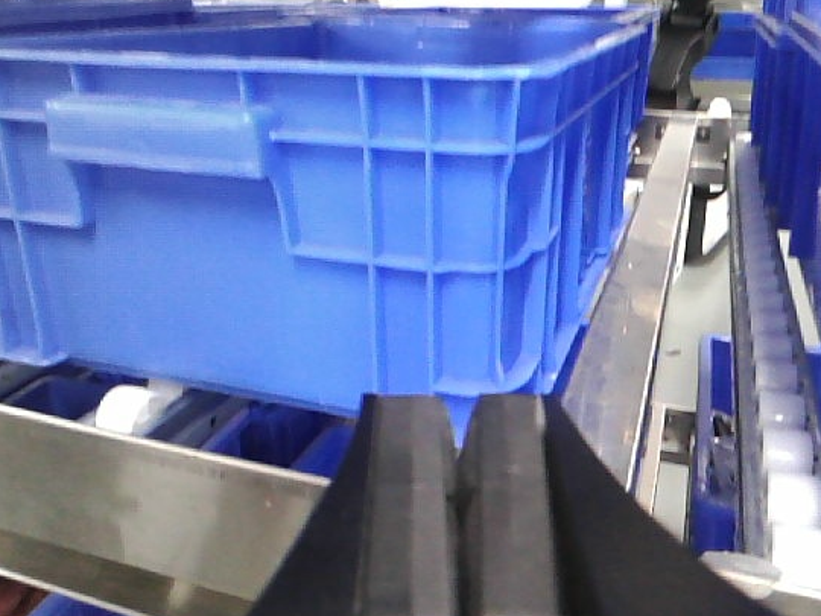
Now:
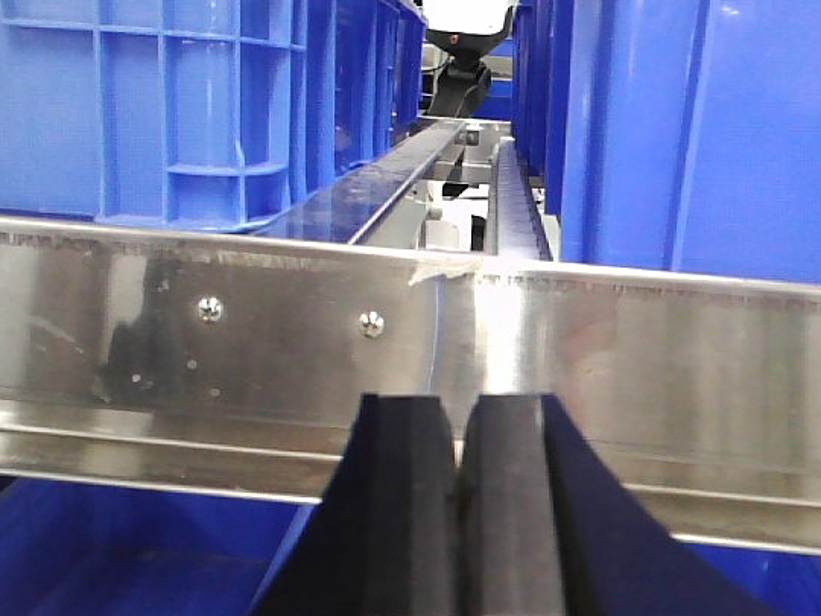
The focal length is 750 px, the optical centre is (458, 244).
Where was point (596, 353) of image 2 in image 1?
out of view
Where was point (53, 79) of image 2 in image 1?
[332, 300]
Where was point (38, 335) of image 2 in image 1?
hidden
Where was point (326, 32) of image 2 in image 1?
[575, 178]
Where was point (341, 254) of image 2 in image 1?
hidden
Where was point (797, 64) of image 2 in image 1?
out of view
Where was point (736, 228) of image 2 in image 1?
out of view
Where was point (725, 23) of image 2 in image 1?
out of view
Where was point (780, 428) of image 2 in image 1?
out of view
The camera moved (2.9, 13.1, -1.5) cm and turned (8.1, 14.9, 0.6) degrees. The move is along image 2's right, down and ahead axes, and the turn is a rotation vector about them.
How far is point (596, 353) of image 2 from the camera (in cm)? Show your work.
Match in image 1: out of view, so can't triangulate
Depth by eye ≈ 25.2 cm
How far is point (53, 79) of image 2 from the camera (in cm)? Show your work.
Match in image 1: (332, 300)
Lens distortion: small
With the camera's turn undone = (332, 300) rotated by (-8.1, -14.9, -0.6) degrees = (113, 421)
Parallax in y = 421 − 79 = 342 px
Pixels from centre = 421 − 244 = 177 px
Depth = (focal length × move down − pixels from centre × move ahead) ÷ parallax = (750 × 13.1 − 177 × (-1.5)) ÷ 342 = (9825 − (-265.5)) ÷ 342 = 10090.5 ÷ 342 = 29.5 cm
